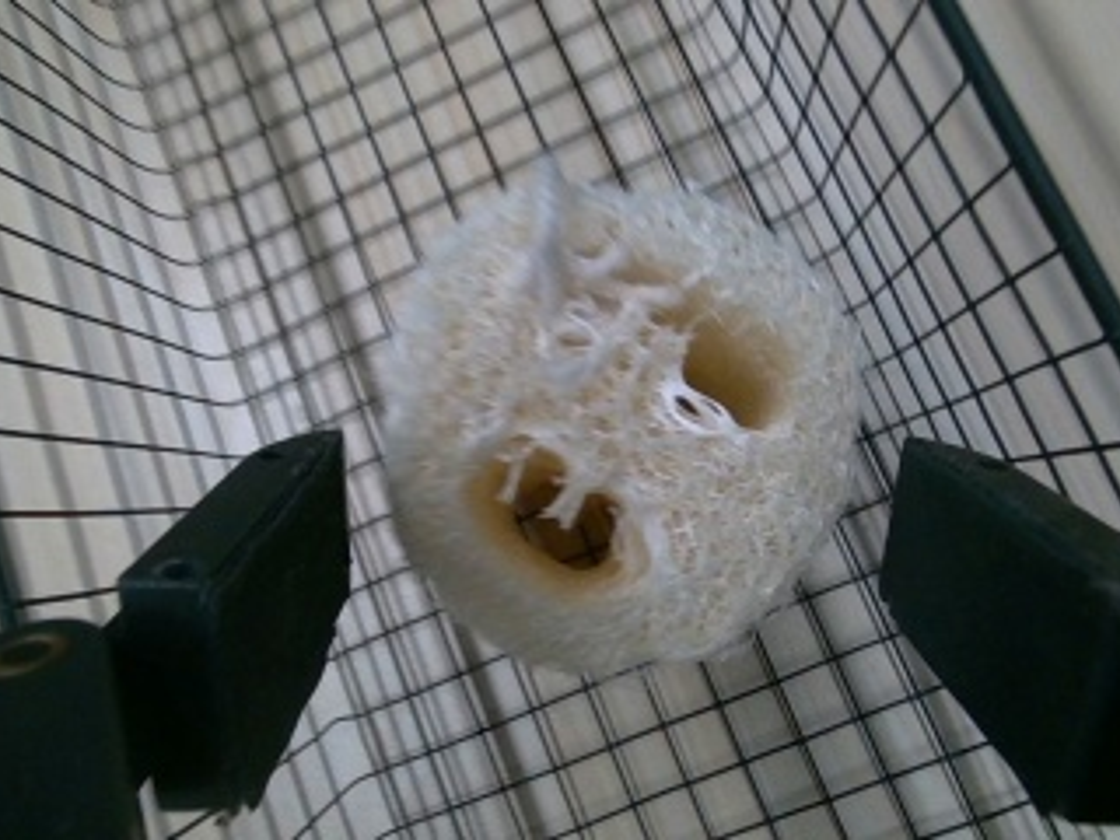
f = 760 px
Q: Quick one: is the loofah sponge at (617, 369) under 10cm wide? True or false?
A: true
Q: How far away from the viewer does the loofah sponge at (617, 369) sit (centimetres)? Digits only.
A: 9.2
